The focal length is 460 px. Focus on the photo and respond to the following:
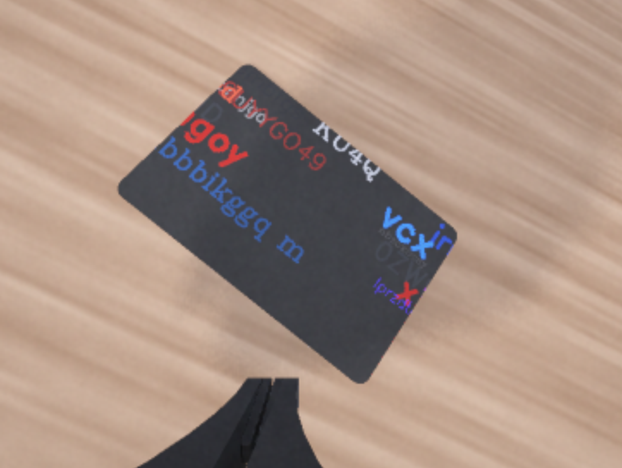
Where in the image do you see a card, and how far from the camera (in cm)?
[294, 219], 13.3 cm

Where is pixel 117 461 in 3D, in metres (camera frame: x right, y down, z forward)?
(-0.044, 0.052, 0.120)

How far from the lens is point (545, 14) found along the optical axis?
0.528 ft

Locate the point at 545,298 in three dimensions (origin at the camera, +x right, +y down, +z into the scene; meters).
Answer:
(0.076, 0.020, 0.142)

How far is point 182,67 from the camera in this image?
0.136 m

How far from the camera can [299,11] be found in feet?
0.474

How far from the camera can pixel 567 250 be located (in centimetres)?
14.6

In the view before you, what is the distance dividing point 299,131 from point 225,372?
6.9 cm

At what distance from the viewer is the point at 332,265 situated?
0.133 metres

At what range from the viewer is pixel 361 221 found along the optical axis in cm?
13.6

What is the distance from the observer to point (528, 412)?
136mm

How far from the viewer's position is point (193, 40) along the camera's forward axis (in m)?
0.138
